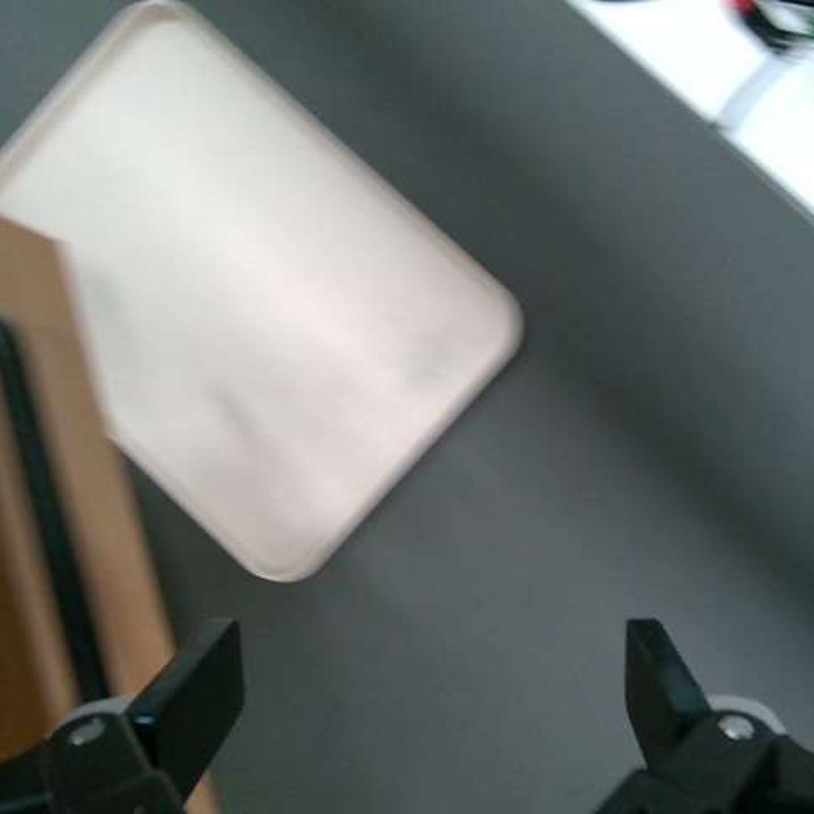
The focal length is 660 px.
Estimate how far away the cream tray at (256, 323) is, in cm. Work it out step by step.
Physical size ≈ 39.7 cm
Opposite edges: (31, 114), (414, 464)
Size in pixels = √((414 - 31)² + (464 - 114)²) = 519 px
Distance = focal length · physical size / size in pixels = 660 · 39.7 / 519 = 50.5 cm
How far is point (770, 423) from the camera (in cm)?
46.3
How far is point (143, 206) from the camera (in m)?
0.488
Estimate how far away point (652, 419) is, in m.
0.467
